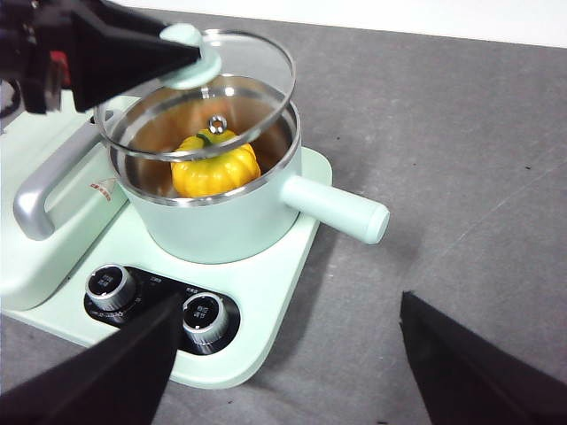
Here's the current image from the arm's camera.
Suppose the photo is turned upside down. Does the knob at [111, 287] end up nearer the bottom than the pumpkin?
no

To centre the knob in a zoomed-in view, which direction should the view window pan, left or right?
left

Making a two-panel strip of the knob and the pumpkin arranged as they are in the photo, which panel goes on the right, the knob or the pumpkin?
the pumpkin

To open up the sideways distance to the pumpkin, should the arm shift left or right as seen by the wrist camera?
right

